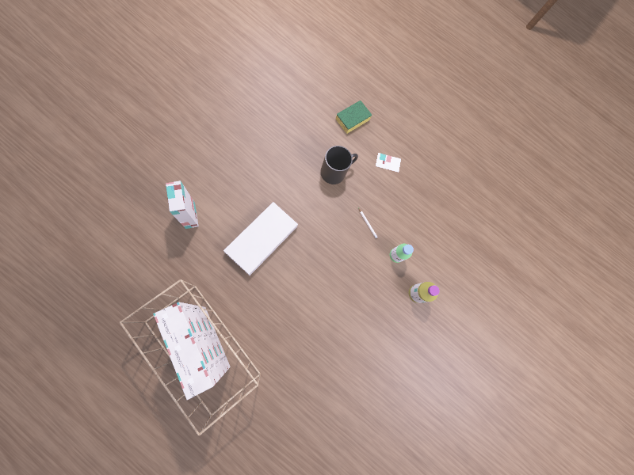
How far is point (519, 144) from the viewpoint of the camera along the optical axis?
1.306 metres

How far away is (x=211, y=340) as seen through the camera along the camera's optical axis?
2.926 ft

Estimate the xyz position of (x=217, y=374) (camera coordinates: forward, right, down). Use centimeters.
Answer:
(78.5, -23.1, 31.7)

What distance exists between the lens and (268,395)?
3.227ft

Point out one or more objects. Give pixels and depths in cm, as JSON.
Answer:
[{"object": "mug", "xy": [338, 162], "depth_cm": 118.0}, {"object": "box", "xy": [261, 238], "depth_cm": 105.3}, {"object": "sponge", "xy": [353, 116], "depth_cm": 120.2}]

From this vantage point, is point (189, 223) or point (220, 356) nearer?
point (220, 356)

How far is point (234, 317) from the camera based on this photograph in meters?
1.023

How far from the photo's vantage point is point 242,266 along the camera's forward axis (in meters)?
1.026

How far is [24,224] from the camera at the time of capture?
1.007 m

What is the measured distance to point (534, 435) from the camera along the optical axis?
1.055m

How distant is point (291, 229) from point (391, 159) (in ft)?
1.495

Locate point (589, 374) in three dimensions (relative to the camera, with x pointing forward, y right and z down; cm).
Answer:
(112.5, 90.4, 45.4)

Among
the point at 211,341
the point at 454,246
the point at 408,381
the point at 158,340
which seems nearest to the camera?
the point at 211,341

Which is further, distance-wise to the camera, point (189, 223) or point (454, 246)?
point (454, 246)

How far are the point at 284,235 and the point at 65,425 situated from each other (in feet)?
2.553

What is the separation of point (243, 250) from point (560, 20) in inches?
66.82

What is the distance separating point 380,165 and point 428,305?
0.508 meters

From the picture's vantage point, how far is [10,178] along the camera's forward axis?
103.3 centimetres
